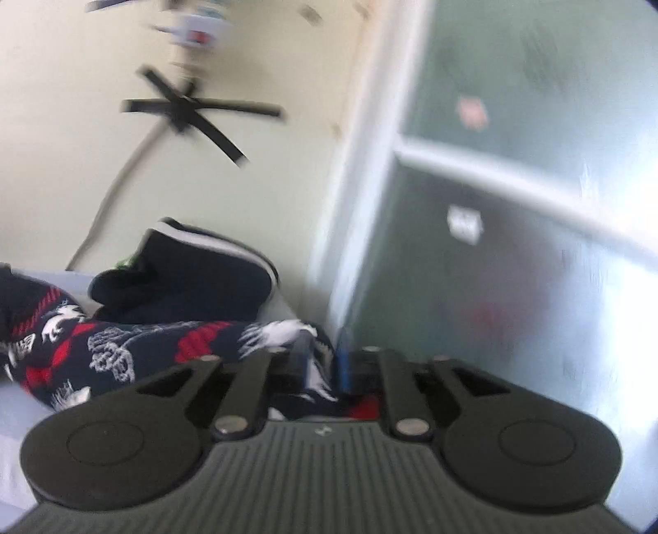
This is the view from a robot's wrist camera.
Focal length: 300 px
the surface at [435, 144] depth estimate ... 35.7 cm
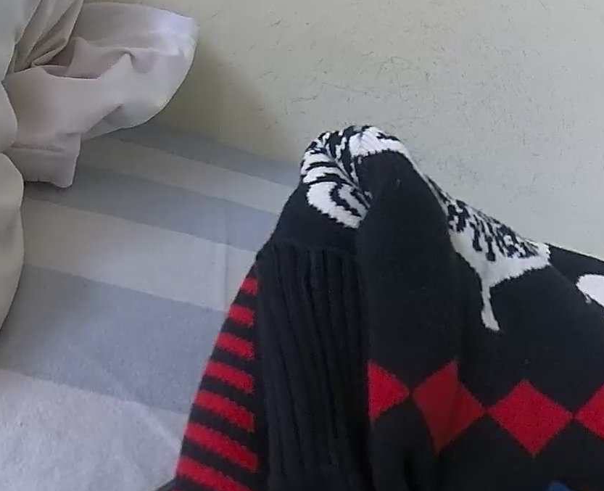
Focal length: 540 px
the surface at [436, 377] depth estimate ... 13.3 cm
